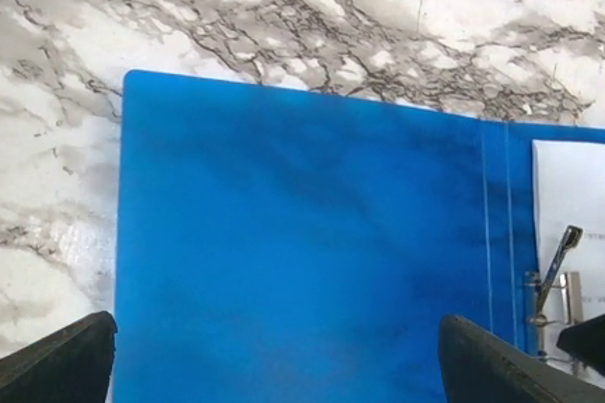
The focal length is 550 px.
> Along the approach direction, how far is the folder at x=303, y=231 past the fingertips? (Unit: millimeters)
Approx. 150mm
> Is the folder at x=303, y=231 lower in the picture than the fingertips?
No
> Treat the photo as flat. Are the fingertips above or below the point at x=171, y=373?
Above
